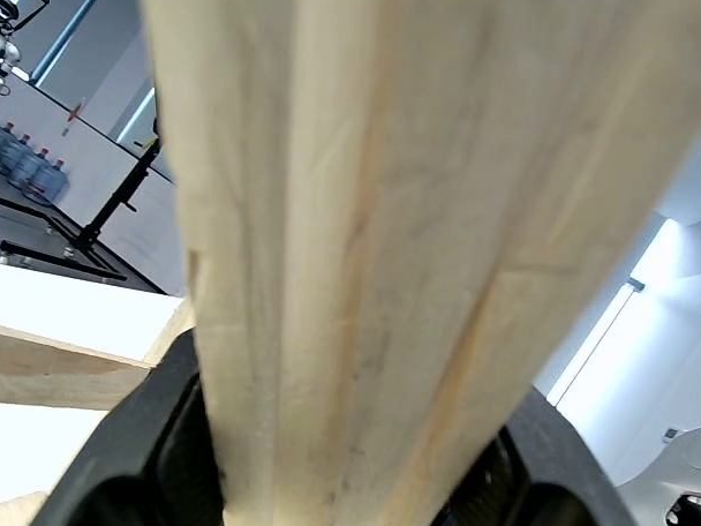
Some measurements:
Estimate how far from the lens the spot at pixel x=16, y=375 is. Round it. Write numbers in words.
Twelve centimetres.
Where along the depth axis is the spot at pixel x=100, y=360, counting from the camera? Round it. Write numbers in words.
Fifteen centimetres.
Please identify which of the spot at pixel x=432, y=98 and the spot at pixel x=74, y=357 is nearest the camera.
The spot at pixel x=432, y=98.
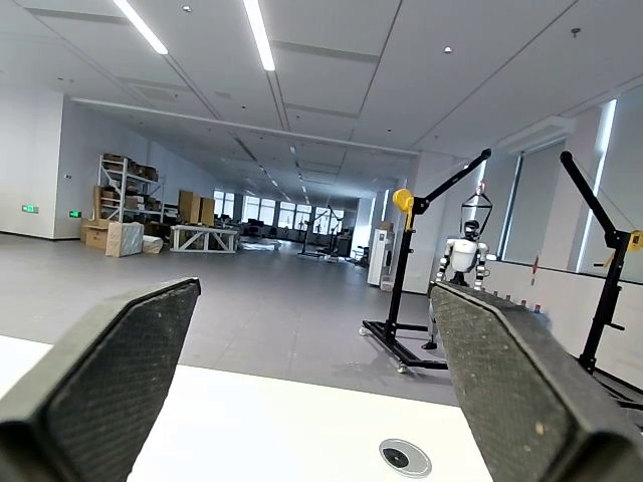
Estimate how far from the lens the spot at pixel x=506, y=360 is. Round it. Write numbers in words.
Six centimetres.
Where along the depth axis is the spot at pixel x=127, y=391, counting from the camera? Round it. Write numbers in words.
Six centimetres.
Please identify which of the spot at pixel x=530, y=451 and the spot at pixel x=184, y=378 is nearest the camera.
The spot at pixel x=530, y=451.
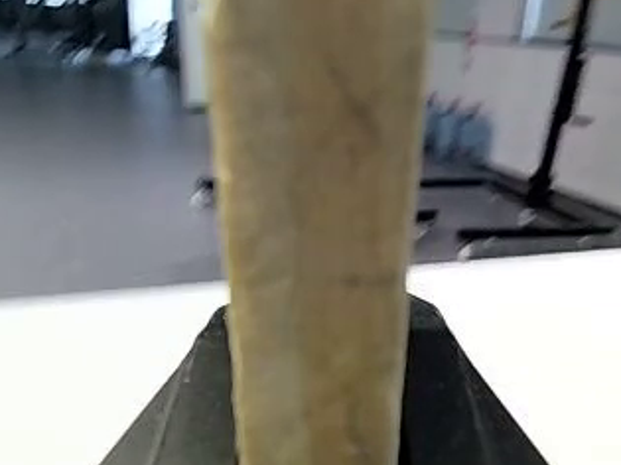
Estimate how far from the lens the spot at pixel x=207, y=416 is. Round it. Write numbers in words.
Seven centimetres.
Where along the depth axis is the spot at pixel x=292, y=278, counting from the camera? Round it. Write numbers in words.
Five centimetres.
